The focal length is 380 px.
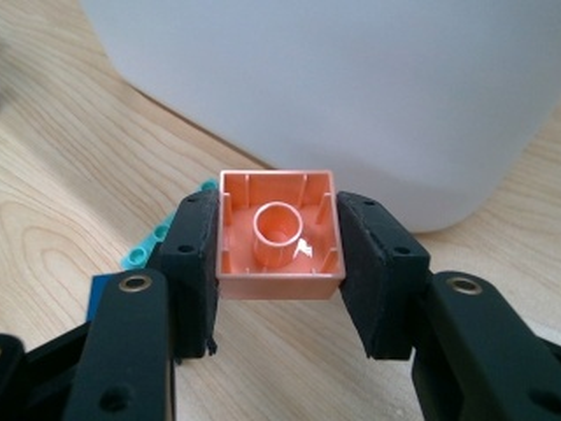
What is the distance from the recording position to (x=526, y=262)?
174 mm

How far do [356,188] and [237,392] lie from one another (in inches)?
3.80

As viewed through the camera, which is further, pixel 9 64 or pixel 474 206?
pixel 9 64

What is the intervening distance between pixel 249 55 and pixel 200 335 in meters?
0.11

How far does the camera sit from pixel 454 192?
0.15 metres

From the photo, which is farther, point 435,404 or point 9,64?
point 9,64

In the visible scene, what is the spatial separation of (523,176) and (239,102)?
144mm

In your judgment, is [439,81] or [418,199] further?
[418,199]

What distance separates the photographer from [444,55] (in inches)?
3.90

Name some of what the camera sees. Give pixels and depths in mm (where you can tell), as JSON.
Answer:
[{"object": "orange block", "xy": [277, 235]}, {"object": "white bin", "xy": [367, 86], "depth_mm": 120}]

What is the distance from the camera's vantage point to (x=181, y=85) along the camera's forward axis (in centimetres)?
19.7

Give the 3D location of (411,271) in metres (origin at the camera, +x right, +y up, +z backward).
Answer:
(0.025, -0.012, -0.076)

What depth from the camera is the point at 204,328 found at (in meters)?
0.08

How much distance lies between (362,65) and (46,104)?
243 millimetres

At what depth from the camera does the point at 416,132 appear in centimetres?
12.5

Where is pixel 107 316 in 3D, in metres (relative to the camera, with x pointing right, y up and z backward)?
(-0.028, -0.017, -0.060)

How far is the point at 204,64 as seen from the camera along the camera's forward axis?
168 millimetres

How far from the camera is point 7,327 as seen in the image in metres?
0.17
